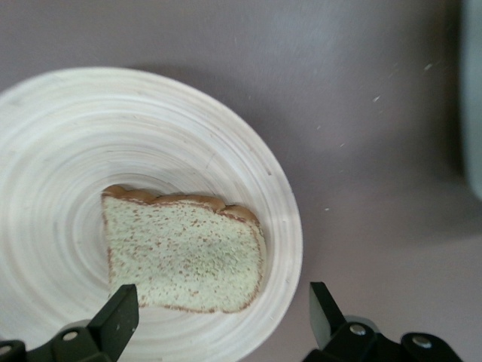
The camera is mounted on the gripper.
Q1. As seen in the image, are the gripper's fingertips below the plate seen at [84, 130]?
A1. yes

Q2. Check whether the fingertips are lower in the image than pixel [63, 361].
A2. no

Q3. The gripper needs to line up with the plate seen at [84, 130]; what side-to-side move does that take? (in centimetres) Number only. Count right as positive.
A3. -11.7

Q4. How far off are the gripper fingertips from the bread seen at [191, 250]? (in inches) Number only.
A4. 3.9

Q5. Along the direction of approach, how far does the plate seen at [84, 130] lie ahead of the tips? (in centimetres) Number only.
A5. 8.5

